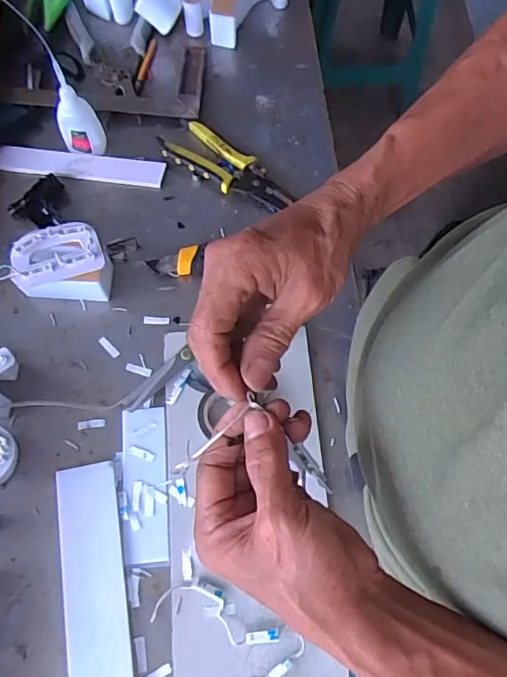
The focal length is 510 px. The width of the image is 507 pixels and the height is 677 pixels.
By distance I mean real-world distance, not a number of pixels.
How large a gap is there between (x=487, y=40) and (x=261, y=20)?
45.4 centimetres

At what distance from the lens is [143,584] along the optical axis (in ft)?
1.402

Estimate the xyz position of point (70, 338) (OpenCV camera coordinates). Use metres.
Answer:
(-0.180, 0.000, 0.506)

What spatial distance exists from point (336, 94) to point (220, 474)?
1.385 meters

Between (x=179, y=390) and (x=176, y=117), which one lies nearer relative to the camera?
(x=179, y=390)

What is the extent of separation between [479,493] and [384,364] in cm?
9.2

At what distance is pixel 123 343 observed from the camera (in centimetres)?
50.5

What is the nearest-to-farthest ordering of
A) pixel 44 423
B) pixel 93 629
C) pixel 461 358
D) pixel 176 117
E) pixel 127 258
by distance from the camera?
pixel 461 358
pixel 93 629
pixel 44 423
pixel 127 258
pixel 176 117

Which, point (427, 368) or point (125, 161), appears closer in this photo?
point (427, 368)

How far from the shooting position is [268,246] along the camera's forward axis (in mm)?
276

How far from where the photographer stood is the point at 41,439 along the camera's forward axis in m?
0.474

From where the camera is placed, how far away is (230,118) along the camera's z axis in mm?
597

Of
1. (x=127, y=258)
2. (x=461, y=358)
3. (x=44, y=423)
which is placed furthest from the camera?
(x=127, y=258)

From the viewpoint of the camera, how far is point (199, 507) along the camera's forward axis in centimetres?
28.7

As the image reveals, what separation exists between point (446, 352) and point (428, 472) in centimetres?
6.4

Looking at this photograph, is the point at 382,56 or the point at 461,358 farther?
the point at 382,56

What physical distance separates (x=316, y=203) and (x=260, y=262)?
60mm

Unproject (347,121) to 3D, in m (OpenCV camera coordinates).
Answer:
(0.276, -0.636, 1.499)

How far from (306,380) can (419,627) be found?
0.258 metres

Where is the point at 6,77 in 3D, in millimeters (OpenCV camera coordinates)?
(-283, -300, 596)

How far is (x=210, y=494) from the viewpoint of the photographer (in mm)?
288

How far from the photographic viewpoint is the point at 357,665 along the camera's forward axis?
24.5cm

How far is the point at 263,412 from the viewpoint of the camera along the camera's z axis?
29.1cm
